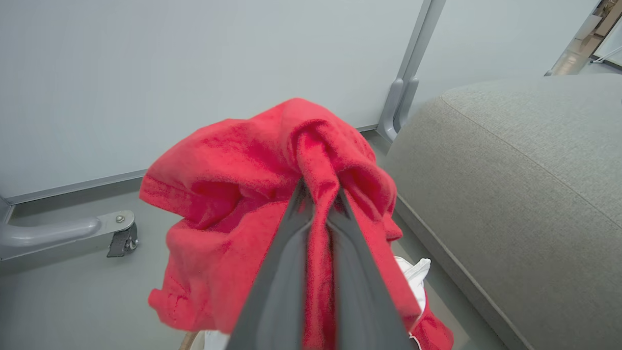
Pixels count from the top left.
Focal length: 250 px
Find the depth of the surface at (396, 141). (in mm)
Somewhere near 541 mm.

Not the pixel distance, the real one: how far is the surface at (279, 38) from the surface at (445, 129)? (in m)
Around 0.362 m, point to point.

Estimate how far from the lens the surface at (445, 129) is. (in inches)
The surface at (445, 129) sits about 17.0 in away.

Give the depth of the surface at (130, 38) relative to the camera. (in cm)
The camera is 37.8 cm from the surface at (130, 38).

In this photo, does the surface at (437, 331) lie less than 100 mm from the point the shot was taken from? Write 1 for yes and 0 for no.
0

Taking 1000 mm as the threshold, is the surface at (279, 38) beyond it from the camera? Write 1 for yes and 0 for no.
0

